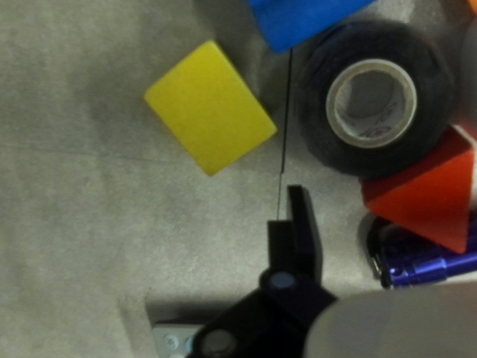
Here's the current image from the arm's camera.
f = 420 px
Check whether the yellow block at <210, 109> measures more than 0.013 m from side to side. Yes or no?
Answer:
Yes.
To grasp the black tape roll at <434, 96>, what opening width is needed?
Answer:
0.05 m.
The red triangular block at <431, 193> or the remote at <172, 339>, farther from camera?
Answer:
The remote.
